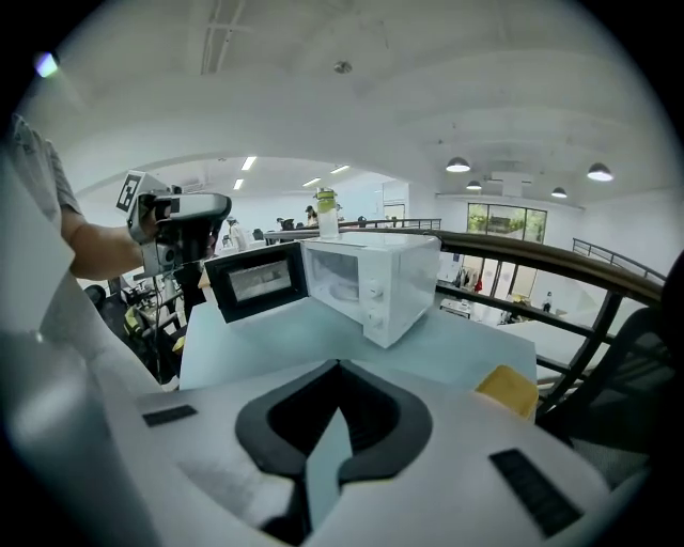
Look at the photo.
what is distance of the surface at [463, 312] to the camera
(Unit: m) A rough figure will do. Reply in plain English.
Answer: Maybe 5.3 metres.
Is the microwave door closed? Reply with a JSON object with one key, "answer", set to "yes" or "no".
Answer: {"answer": "no"}
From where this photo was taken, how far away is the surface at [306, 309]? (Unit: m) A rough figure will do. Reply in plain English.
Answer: It's about 0.6 metres away.
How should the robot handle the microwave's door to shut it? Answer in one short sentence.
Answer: Push the door gently around its hinge until it closes, without shoving the microwave.
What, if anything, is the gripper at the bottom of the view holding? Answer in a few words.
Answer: Nothing
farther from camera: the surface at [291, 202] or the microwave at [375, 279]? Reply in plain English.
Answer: The surface at [291, 202] sits farther back.
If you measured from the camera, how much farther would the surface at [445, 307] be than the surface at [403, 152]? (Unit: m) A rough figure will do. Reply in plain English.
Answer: Close to 1.8 metres.
